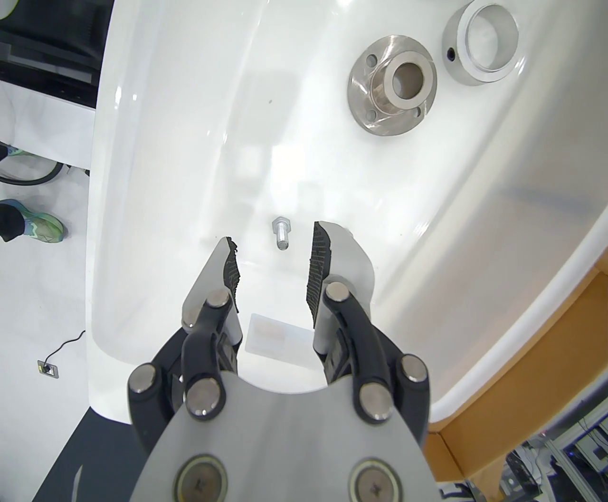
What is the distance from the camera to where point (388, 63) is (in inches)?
4.77

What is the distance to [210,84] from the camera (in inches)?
5.41

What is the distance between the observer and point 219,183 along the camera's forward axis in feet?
0.537

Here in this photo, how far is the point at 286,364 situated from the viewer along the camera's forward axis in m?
0.132

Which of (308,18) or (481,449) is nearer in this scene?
(308,18)

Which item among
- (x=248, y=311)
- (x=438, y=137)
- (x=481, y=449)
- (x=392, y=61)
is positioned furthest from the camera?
(x=481, y=449)

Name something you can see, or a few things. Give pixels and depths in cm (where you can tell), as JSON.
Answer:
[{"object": "small silver bolt", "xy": [280, 234], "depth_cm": 16.9}, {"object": "silver ring collar", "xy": [486, 41]}, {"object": "flanged hub", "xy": [393, 91], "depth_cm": 12.4}]

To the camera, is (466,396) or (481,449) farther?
(481,449)

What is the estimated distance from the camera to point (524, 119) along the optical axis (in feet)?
0.481

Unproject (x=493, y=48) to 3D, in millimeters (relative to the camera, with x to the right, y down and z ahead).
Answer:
(132, -127, 129)

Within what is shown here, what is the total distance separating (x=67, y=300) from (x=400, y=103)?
147.8 centimetres

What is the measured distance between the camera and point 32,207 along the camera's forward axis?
0.838 meters

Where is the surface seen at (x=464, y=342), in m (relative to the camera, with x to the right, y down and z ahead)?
(0.107, 0.060, 0.133)

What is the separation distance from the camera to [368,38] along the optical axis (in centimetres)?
13.1

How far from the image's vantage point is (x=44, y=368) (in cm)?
119.1

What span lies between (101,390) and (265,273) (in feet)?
0.825

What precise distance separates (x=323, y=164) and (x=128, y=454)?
0.827m

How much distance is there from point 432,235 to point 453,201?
0.031 m
